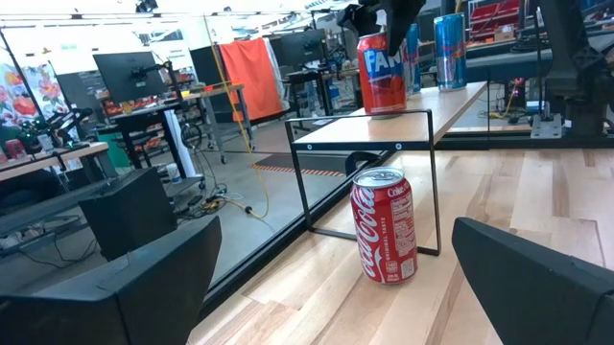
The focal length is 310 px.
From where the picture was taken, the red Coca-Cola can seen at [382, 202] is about 30.9 centimeters away.
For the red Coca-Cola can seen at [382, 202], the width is 6.0 centimeters.
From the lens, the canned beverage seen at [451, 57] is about 57.4 centimeters away.
